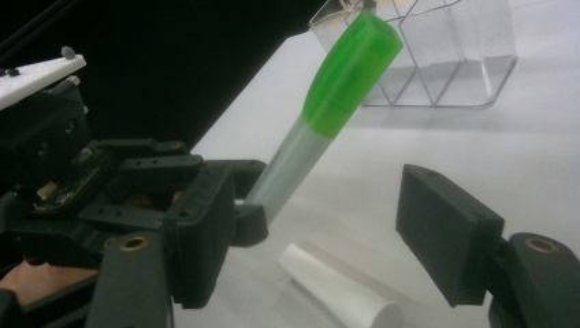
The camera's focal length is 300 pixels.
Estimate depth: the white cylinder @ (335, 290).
~0.175 m
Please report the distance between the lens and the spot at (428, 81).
~0.233 m
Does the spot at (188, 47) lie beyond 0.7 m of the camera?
yes
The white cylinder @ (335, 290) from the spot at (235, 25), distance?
~1.277 m
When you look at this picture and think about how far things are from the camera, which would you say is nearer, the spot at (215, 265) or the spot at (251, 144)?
the spot at (215, 265)
